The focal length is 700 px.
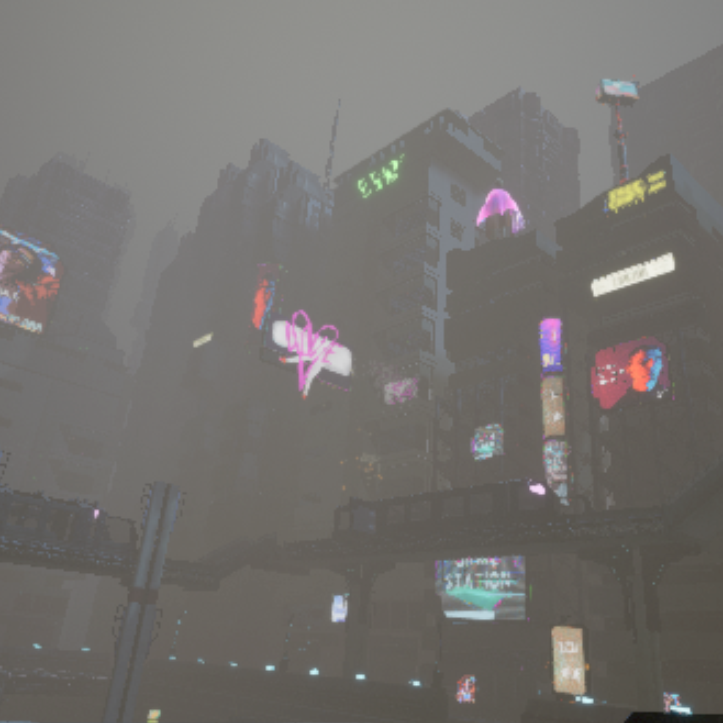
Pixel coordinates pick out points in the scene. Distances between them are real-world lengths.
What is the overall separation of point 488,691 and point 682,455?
24.1 meters

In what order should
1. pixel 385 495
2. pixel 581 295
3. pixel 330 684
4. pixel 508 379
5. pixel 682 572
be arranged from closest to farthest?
1. pixel 682 572
2. pixel 330 684
3. pixel 581 295
4. pixel 508 379
5. pixel 385 495

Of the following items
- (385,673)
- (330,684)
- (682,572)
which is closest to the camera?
(682,572)

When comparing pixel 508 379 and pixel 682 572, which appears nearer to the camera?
pixel 682 572

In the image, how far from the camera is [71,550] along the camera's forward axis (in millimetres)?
53835

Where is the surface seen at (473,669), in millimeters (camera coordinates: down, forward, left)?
(24858, 59674, -9370)

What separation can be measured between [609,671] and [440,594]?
16238mm

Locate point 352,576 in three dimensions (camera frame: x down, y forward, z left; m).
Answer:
(18.48, 63.44, 0.58)

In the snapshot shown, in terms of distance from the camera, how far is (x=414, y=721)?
163ft

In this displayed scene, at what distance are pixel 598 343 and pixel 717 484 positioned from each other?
21.9m

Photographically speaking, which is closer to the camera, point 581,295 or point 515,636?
point 515,636

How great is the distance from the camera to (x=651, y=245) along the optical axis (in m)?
58.5

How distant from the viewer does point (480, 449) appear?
63995 mm

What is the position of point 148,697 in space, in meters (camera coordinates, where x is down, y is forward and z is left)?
(33.64, 75.35, 21.40)

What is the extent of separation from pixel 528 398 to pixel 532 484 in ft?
62.5

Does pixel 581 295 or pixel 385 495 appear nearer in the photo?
pixel 581 295

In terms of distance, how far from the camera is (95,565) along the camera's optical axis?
5540 cm

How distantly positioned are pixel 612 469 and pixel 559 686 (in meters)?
18.0

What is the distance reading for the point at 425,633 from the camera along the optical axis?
6457 cm

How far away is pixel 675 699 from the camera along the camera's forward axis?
4722 centimetres

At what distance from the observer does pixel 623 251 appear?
6209cm

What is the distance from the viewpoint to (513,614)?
5802 cm

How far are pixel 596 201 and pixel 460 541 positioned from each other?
3417cm
